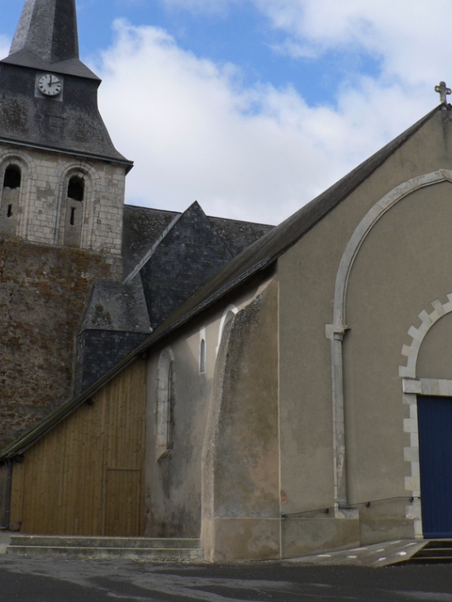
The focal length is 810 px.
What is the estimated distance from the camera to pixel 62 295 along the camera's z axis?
24.0 meters

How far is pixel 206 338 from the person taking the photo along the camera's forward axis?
53.7 ft

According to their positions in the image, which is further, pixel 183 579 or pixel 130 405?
pixel 130 405

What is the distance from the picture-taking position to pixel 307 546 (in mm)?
12635

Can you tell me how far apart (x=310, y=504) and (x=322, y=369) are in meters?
2.16

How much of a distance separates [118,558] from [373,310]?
19.2ft

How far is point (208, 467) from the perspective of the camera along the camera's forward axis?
12793 mm

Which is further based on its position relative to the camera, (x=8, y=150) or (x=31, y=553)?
(x=8, y=150)

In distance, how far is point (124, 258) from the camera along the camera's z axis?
2536 centimetres

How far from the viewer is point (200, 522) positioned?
1513cm

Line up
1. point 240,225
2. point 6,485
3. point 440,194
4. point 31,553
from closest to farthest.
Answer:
point 31,553 < point 440,194 < point 6,485 < point 240,225

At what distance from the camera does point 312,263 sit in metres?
13.8

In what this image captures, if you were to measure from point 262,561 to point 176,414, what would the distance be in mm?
6196

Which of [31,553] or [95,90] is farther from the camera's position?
[95,90]

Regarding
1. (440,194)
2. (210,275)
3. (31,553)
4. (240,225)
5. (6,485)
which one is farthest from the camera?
(240,225)

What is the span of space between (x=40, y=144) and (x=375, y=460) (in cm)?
1582

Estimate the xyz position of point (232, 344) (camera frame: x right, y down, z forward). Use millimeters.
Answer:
(106, 703, 13124)

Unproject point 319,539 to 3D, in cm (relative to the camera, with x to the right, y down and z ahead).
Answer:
(144, 369, 1272)

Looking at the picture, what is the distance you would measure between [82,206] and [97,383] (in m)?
7.97

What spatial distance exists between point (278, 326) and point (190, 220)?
11553 mm

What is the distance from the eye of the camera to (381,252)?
47.5 feet

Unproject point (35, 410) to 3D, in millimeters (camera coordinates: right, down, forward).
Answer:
(-5305, 3050, 22735)

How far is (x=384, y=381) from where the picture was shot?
45.5 feet
